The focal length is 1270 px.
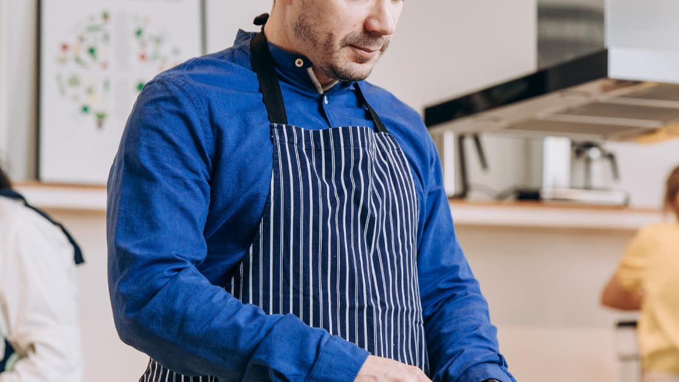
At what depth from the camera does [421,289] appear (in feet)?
5.52

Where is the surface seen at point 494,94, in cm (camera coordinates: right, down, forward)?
(35, -22, 289)

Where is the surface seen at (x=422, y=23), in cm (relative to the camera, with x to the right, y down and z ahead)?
(29, -59, 445)

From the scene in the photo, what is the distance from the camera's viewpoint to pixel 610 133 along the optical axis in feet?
10.9

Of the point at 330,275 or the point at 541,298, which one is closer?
the point at 330,275

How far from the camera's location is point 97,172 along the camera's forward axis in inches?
157

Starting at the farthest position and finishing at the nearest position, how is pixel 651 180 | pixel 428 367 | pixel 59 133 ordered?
pixel 651 180
pixel 59 133
pixel 428 367

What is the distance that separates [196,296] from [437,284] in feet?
1.53

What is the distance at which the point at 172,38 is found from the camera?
162 inches

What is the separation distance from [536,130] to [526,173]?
47.2 inches

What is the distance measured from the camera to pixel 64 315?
2.35 metres

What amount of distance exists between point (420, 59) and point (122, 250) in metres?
3.16

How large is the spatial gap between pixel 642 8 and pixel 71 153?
1.94m

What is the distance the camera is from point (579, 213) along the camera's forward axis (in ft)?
14.2

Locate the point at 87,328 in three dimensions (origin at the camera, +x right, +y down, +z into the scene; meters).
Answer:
(-0.81, 0.44, 4.07)

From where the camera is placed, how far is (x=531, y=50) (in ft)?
15.0

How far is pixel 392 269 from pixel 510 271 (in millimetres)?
3044

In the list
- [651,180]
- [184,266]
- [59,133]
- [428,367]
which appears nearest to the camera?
[184,266]

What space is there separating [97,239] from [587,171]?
1.68 metres

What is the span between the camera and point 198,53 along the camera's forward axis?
4.09 metres

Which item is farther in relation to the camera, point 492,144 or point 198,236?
point 492,144

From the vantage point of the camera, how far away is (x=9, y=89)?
3.98m

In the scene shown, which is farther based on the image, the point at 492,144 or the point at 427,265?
the point at 492,144
